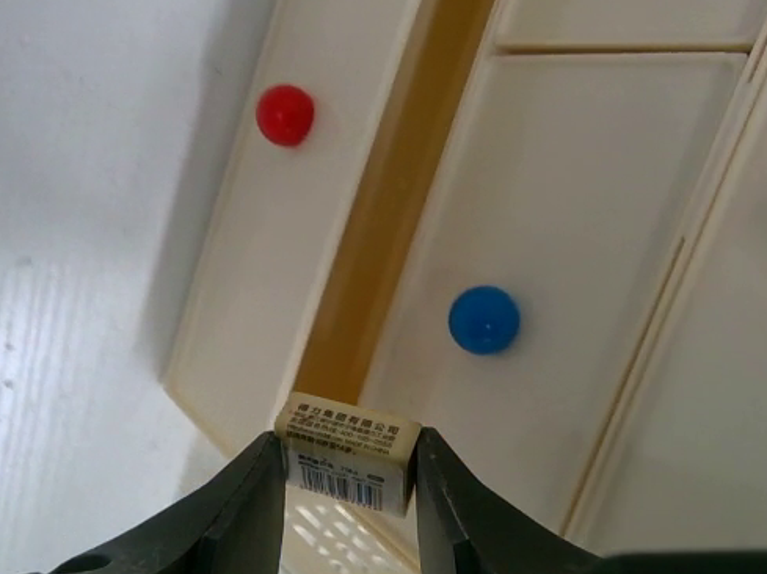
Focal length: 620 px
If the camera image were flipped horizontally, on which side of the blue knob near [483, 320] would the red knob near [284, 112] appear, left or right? right
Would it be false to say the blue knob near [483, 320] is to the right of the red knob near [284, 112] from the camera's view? no
